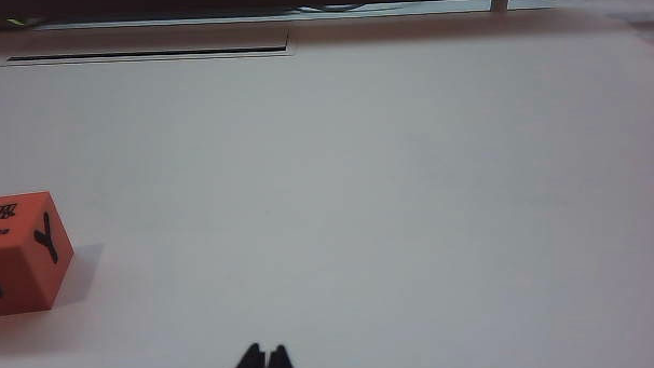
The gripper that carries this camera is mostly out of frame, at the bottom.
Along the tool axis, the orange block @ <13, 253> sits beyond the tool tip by 0.138 m.
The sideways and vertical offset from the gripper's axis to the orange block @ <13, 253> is 0.155 m to the left and 0.092 m down.
